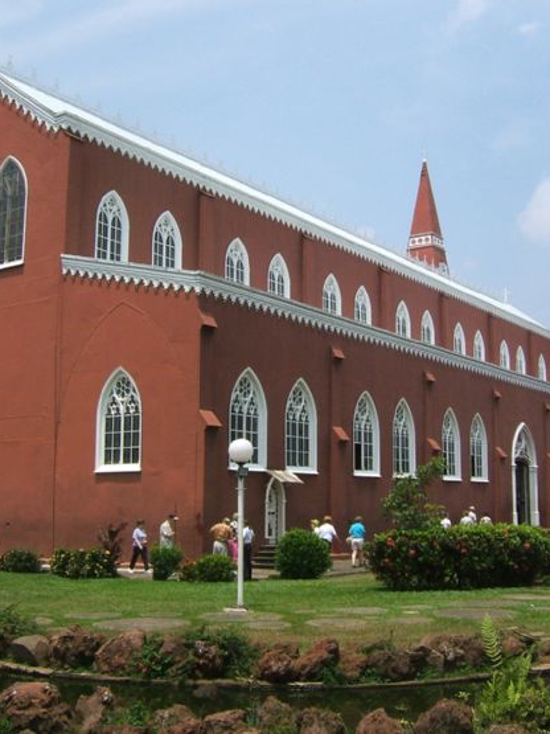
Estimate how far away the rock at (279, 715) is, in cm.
719.9
